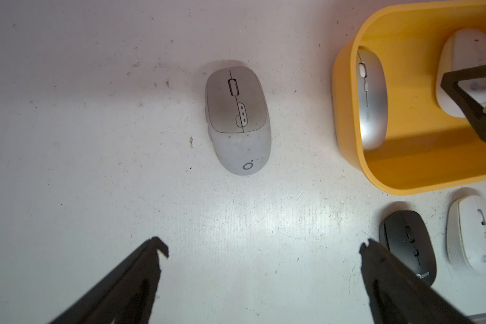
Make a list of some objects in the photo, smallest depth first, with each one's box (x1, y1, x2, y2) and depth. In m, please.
gray computer mouse: [205, 66, 271, 175]; 0.209 m
silver computer mouse: [356, 49, 388, 150]; 0.242 m
black computer mouse: [379, 210, 437, 285]; 0.266 m

